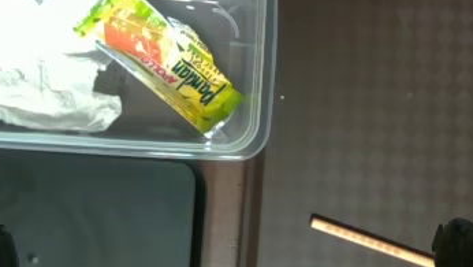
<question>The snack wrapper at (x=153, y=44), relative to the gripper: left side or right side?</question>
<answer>left</answer>
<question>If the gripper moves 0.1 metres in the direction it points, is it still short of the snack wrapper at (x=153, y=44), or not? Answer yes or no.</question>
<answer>yes</answer>
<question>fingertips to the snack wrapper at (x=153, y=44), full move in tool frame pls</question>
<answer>0.053 metres left, 0.050 metres down, 0.257 metres forward</answer>
